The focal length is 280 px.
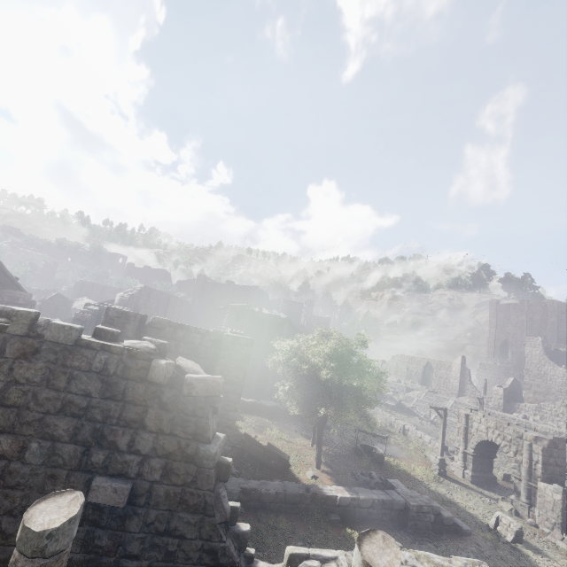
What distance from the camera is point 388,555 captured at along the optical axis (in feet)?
10.9

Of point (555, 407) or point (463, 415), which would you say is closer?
point (463, 415)

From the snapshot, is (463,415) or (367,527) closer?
(367,527)

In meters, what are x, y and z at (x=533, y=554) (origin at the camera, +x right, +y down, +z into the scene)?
(11.79, 12.75, 13.36)

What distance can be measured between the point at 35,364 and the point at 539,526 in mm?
25575

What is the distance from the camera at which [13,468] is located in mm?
4906

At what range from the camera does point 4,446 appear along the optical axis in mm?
4930

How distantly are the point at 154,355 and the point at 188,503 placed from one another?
111 inches

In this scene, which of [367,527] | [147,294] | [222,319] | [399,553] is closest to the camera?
[399,553]

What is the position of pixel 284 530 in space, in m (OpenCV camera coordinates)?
(0.05, 9.28, 10.66)

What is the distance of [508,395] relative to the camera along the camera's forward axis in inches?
1468

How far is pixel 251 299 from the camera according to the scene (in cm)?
4722

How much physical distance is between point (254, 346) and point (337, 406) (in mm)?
17702

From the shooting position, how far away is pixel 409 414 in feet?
123

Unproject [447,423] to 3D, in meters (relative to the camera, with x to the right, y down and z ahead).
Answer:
(19.82, 16.93, 34.19)

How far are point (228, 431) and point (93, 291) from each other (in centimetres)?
4706

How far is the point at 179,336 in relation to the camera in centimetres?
1185

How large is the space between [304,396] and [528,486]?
15017 mm

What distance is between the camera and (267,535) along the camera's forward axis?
1023cm

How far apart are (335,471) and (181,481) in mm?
15173

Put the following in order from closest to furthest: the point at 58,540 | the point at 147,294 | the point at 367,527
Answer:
the point at 58,540 → the point at 367,527 → the point at 147,294

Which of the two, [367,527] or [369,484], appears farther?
[369,484]

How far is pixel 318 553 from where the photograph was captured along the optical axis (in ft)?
19.9
